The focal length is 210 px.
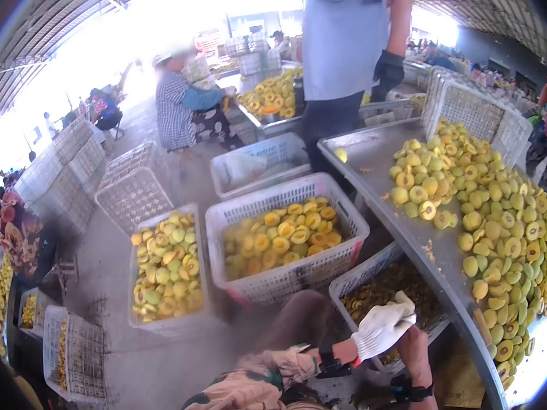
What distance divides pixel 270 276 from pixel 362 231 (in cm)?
32.9

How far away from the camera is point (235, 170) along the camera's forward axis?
3.567 ft

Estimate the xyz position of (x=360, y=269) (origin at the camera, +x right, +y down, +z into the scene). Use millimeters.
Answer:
(265, 200, 587)

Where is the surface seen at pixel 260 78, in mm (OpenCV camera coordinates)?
(-157, -1443, 2080)

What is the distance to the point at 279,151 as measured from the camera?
47.11 inches

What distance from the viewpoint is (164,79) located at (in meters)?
0.957

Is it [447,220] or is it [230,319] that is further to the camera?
[230,319]

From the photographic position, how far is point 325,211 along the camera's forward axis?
0.847 meters

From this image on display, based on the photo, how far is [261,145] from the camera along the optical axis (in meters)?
1.138

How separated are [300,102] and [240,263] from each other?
0.792 m

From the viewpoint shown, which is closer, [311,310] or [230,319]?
[311,310]

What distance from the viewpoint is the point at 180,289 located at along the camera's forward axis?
0.596 metres

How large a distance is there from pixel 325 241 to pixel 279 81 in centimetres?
95.4

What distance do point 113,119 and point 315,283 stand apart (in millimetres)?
3057

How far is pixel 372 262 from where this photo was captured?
0.595 metres

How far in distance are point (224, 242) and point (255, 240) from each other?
161 mm

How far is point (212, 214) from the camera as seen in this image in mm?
786

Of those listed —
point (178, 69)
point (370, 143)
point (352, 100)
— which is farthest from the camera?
point (178, 69)

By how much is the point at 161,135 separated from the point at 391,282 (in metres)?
1.482

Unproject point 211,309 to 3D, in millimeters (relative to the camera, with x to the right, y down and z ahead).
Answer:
(-217, 363, 645)

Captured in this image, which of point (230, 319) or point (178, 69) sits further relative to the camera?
point (178, 69)

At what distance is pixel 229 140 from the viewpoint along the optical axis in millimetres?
1333

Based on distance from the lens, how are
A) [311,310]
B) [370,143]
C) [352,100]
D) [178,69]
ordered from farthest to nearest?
[178,69]
[370,143]
[352,100]
[311,310]
